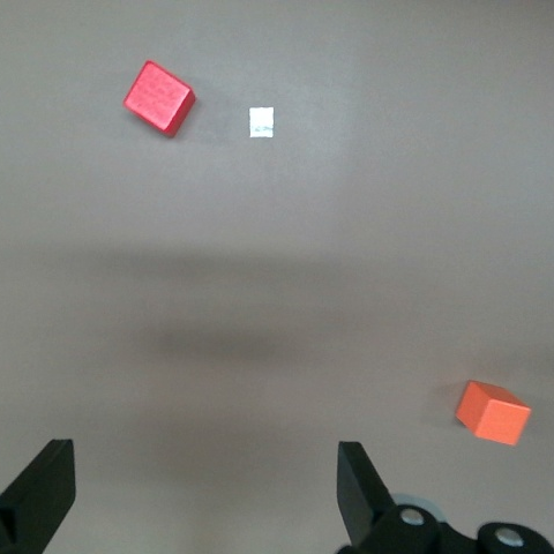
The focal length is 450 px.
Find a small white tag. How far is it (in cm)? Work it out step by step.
Position in the image: (261, 121)
Opposite edges: (261, 107), (261, 137)
Size in the image = 137 - 107 = 30 px
Physical size: about 3.1 cm
Distance from the camera = focal length * physical size / size in the image = 450 * 3.1 / 30 = 46.5 cm
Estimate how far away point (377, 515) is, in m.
0.113
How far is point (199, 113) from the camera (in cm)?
46.8
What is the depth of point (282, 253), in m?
0.503
